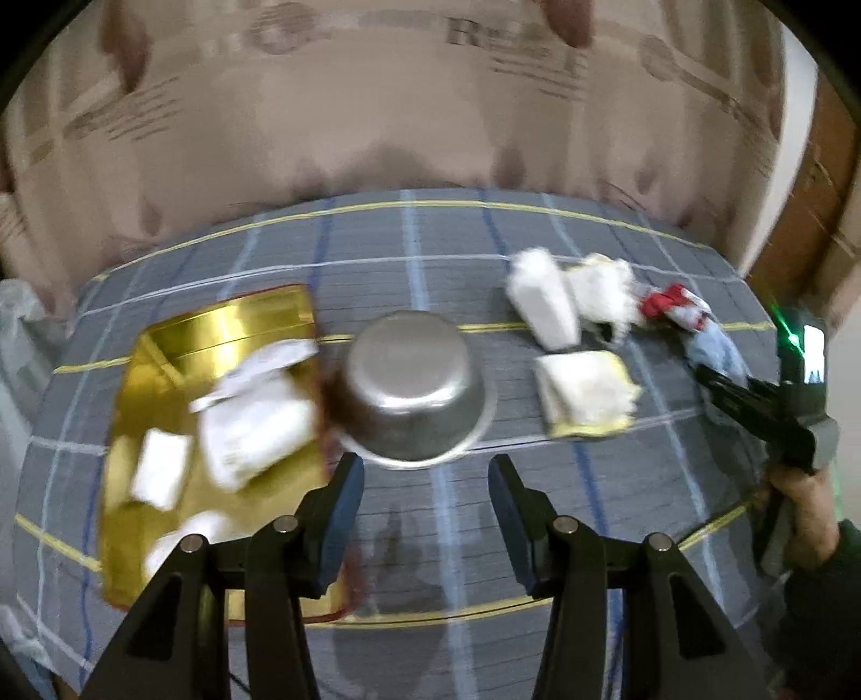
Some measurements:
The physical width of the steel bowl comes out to 4.2 in.
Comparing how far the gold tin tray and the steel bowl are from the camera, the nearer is the steel bowl.
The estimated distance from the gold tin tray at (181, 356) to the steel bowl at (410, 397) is 9.2 in.
